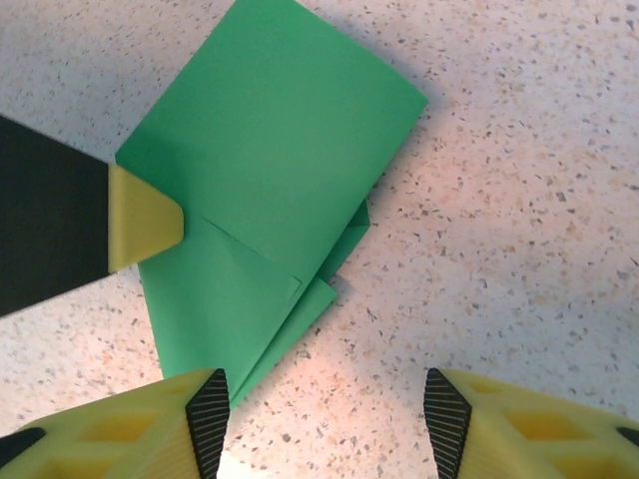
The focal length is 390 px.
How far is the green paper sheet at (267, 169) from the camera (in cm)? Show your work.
True size ~ 14.5 cm
Edge pixels: (151, 321), (361, 48)
Apparent size = sqrt((361 - 151)**2 + (321 - 48)**2) = 344 px
Distance from the camera = focal length * true size / apparent size = 390 * 14.5 / 344 = 16.4 cm
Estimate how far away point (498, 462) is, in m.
0.058
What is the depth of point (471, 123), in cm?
19.4
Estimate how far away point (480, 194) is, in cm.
18.2
